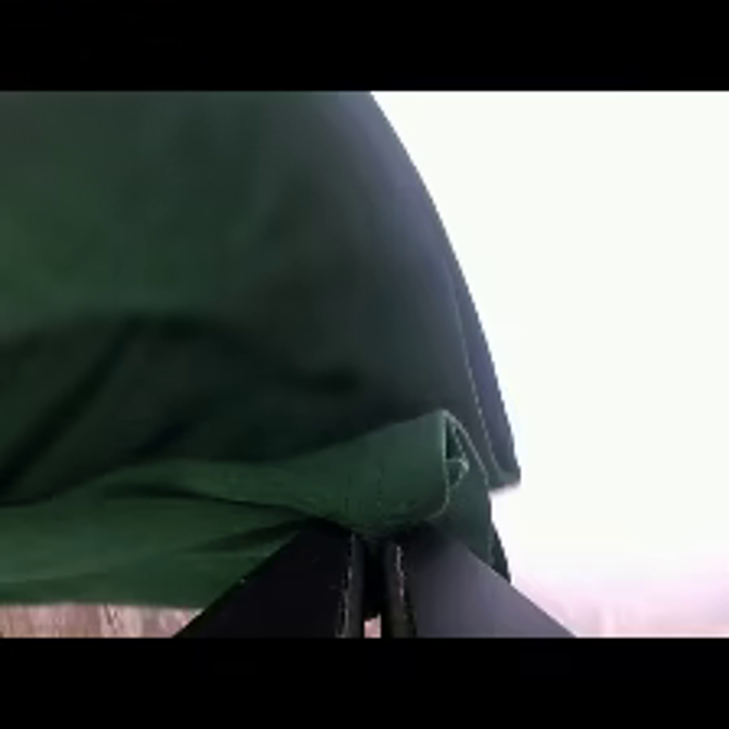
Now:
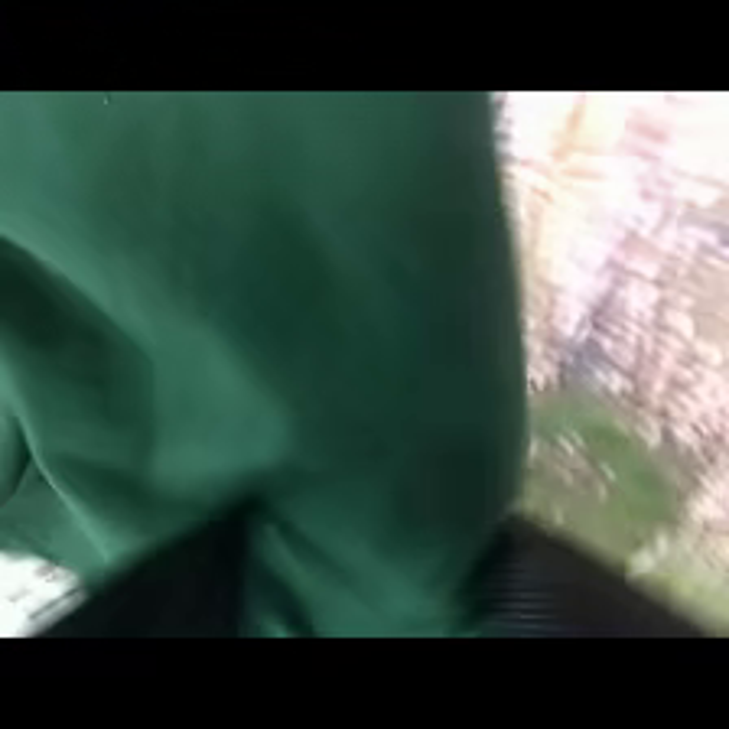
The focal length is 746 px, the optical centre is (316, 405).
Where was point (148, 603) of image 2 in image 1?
on the gripper
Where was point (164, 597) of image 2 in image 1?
on the gripper
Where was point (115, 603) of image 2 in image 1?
on the gripper
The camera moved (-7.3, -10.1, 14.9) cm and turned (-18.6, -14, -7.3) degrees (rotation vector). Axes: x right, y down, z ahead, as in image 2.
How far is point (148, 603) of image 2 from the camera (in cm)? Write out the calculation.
In image 1: it moves with the camera, so can't triangulate
Depth: about 10.4 cm
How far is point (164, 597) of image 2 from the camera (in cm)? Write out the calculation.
In image 1: it moves with the camera, so can't triangulate
Depth: about 10.7 cm
